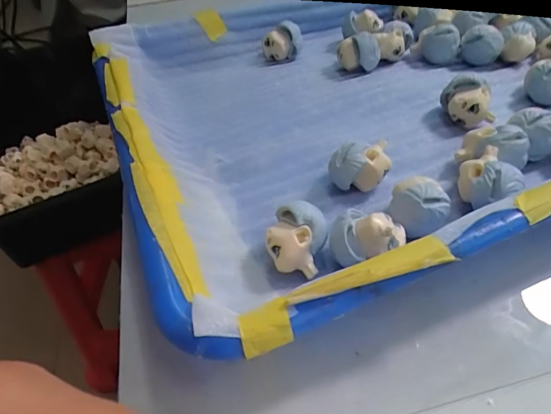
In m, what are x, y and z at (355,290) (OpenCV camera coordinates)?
(0.025, 0.026, 0.130)

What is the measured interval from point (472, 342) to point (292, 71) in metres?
0.204

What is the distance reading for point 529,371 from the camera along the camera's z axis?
139mm

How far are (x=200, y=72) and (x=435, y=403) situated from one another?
0.251m

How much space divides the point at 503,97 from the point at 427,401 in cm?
18.8

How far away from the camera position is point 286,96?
0.257 meters

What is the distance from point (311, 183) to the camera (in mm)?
203

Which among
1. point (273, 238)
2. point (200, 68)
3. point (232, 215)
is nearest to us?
point (273, 238)

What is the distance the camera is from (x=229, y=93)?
0.262 metres

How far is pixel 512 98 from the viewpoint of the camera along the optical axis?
24.3 cm

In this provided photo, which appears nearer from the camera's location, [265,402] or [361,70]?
[265,402]

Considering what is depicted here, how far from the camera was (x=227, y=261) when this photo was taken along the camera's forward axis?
0.168 meters

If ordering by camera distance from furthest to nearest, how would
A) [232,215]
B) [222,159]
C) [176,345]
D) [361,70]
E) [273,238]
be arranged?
[361,70]
[222,159]
[232,215]
[273,238]
[176,345]

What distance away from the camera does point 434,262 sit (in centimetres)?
13.4

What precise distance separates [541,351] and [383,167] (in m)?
0.092

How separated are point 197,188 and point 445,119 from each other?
0.460ft

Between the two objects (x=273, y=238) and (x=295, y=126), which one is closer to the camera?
(x=273, y=238)

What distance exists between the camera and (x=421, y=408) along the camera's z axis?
133 millimetres

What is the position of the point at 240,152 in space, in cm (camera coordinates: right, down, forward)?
(-1.8, -2.8, 21.8)

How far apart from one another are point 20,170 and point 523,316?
1.818 feet

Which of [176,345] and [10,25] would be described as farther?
[10,25]

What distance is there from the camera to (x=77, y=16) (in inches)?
30.84

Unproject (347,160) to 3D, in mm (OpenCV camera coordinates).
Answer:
(32, -21, 183)
